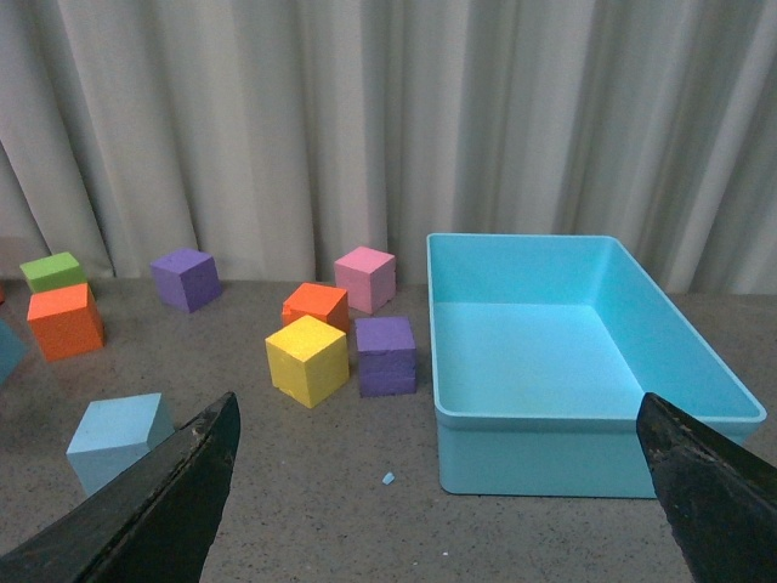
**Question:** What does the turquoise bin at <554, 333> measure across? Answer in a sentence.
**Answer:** To fit around the turquoise bin at <554, 333>, the fingers should spread 28.0 cm.

